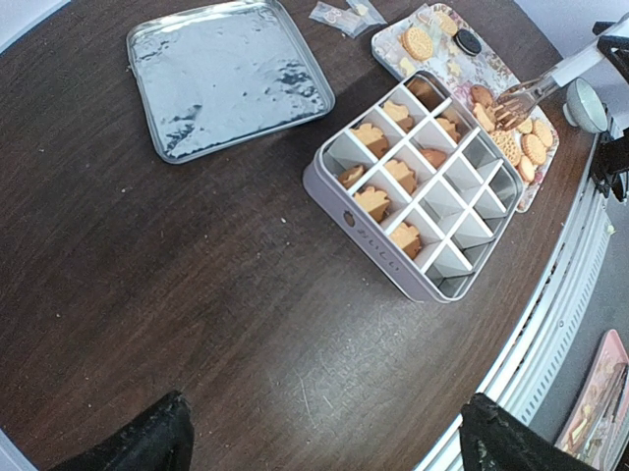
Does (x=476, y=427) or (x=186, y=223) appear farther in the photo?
(x=186, y=223)

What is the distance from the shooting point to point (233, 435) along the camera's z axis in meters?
0.258

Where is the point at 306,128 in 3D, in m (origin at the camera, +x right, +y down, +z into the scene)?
(-0.017, -0.119, 0.321)

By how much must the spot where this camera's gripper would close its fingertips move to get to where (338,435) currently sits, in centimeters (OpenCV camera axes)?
(1.4, 13.0, 19.1)

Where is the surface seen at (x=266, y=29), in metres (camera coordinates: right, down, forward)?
(-0.065, -0.248, 0.322)

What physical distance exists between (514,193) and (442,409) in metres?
0.255

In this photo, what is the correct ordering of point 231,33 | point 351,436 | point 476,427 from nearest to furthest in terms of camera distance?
point 476,427 → point 351,436 → point 231,33

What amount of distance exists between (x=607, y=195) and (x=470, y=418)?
65.8 cm

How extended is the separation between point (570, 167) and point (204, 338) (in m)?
0.603

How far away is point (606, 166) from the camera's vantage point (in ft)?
1.554

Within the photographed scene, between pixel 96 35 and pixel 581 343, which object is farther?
pixel 581 343

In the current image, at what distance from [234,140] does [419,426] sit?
344mm

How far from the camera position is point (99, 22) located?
0.269m

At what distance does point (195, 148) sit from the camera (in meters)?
0.280

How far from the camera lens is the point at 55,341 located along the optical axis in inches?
8.77

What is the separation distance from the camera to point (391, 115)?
31.4 cm

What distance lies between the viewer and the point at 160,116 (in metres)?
0.277

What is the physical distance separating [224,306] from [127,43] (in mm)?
293

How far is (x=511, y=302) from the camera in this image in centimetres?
36.7

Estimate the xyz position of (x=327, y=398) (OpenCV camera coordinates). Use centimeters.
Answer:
(0.4, 14.3, 28.7)

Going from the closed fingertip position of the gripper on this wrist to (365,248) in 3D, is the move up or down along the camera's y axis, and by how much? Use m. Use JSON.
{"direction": "up", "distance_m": 0.050}

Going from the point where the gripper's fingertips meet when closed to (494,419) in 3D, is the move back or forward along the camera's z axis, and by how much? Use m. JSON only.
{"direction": "back", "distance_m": 0.020}

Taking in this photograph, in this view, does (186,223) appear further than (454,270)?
No

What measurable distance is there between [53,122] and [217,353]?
0.288m

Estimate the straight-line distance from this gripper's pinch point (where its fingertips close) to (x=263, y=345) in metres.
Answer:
0.196

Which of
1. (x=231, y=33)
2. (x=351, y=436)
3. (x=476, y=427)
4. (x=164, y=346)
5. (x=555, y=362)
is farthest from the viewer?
(x=555, y=362)

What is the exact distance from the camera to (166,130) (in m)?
0.276
